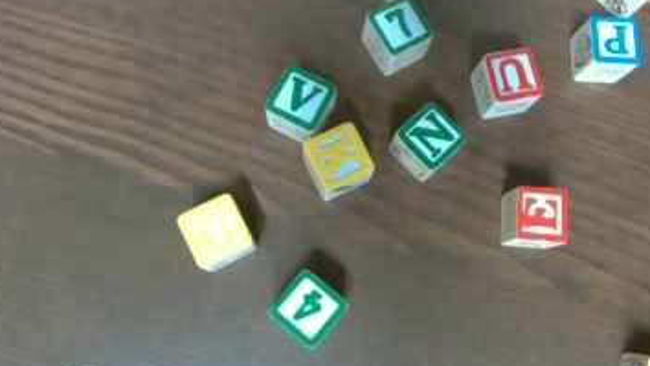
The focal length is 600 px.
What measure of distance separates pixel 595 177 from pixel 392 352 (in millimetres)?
165

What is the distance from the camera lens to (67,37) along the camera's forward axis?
1.196 ft

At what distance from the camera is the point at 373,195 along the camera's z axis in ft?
1.148

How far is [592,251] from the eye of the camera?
0.347m

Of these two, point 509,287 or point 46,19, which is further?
point 46,19

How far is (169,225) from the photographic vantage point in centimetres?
34.3

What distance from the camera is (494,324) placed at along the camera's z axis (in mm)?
336

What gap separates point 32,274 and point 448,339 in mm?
232

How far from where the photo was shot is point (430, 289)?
1.113 feet

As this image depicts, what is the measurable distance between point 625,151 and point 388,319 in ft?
0.598

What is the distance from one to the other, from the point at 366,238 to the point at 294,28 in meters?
0.136

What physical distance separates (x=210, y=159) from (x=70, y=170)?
0.077m

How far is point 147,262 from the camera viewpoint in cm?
33.8

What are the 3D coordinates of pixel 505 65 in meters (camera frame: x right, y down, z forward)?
(0.105, -0.068, 0.338)

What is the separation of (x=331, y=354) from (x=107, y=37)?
226mm

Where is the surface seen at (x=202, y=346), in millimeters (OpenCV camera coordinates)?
(-66, 89, 329)

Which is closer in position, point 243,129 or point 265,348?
point 265,348

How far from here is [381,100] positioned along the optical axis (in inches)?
14.26

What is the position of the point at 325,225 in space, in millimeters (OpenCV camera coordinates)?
(1, 24, 345)

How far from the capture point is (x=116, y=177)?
347mm

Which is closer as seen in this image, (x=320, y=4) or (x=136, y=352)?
(x=136, y=352)
